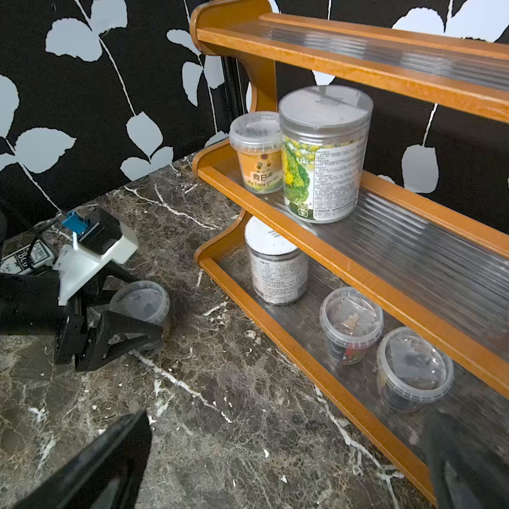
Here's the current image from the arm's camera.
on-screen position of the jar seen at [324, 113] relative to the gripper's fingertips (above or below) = above
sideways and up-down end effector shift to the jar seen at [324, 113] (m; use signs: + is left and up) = [-0.03, 0.08]
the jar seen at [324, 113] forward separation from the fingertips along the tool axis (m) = 0.21
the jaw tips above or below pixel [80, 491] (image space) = above
